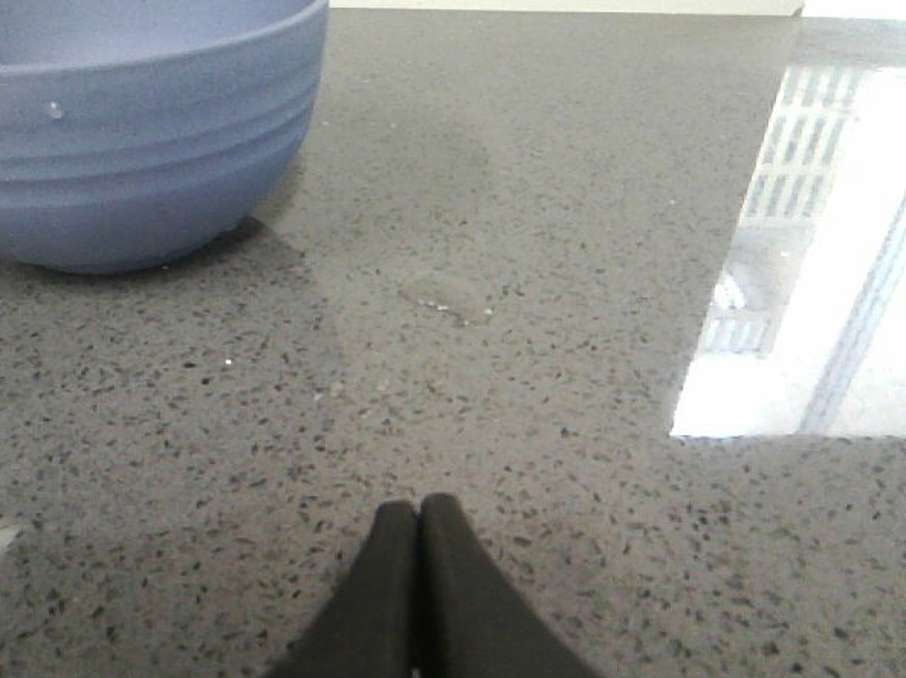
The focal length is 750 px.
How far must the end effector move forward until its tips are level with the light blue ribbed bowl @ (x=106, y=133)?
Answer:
around 0.082 metres
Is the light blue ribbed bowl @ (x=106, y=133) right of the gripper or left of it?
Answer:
left
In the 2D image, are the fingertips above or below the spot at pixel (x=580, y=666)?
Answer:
above
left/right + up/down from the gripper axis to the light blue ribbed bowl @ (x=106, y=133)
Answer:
left 0.072 metres, then up 0.057 metres
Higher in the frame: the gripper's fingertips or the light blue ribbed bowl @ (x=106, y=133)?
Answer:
the light blue ribbed bowl @ (x=106, y=133)
